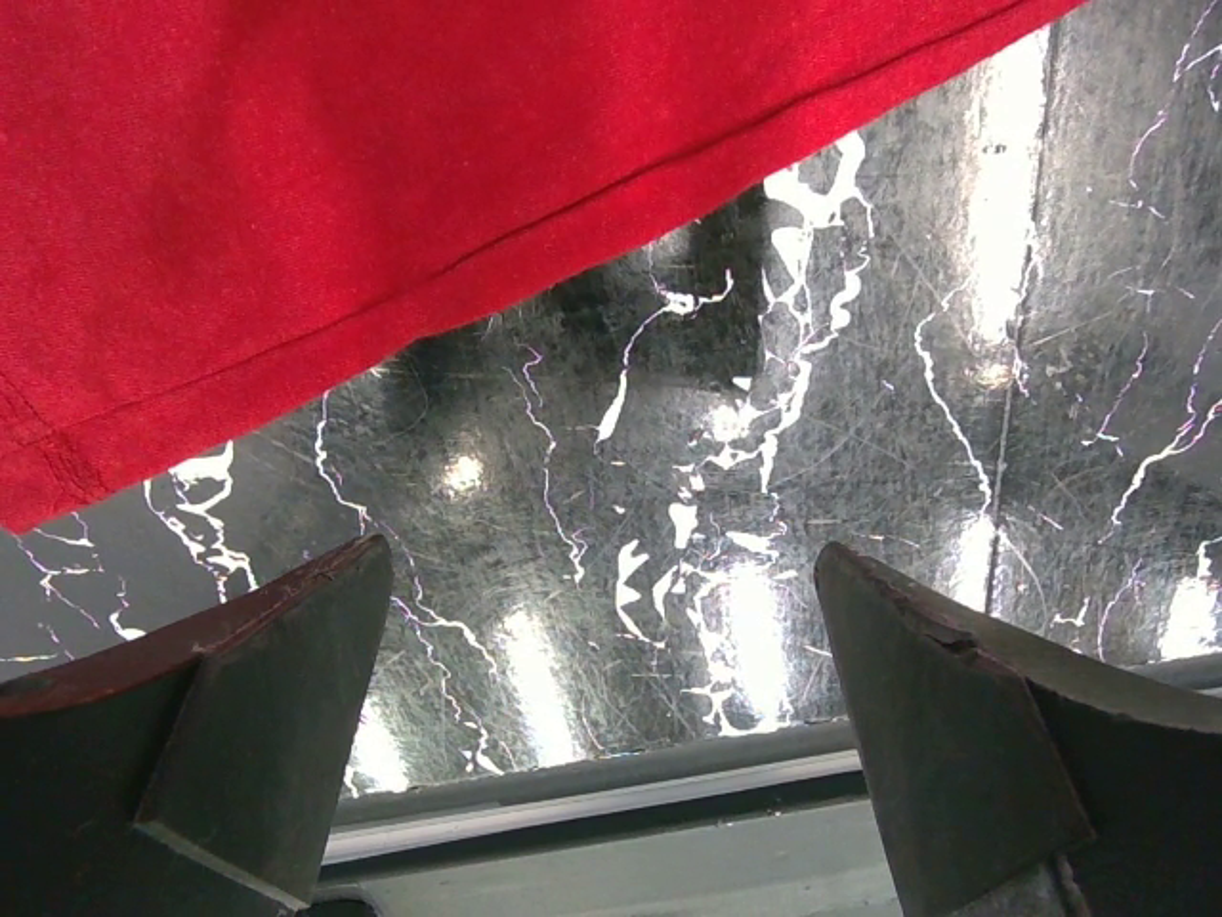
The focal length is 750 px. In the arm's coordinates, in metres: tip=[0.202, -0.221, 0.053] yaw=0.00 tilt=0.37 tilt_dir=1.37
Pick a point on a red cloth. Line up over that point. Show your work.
Red cloth: at (260, 191)
Going straight down, the gripper lands at: (592, 457)
Gap right in the picture ≈ -0.066 m
Gap up in the picture ≈ 0.065 m
Picture right, in the arm's axes = (cos(yaw), sin(yaw)) = (cos(0.00), sin(0.00)) = (1.000, 0.000)
Picture up, in the arm's axes = (-sin(yaw), cos(yaw)) = (0.000, 1.000)
Move = gap right · picture right + gap up · picture up = -0.066 · (1.000, 0.000) + 0.065 · (0.000, 1.000) = (-0.066, 0.065) m
New position = tip + move = (0.202, -0.221) + (-0.066, 0.065) = (0.136, -0.156) m
Distance to move = √((-0.066)² + 0.065²) = 0.093 m
Lined up before moving (within 0.02 m)? 0.093 ≥ 0.02, so no
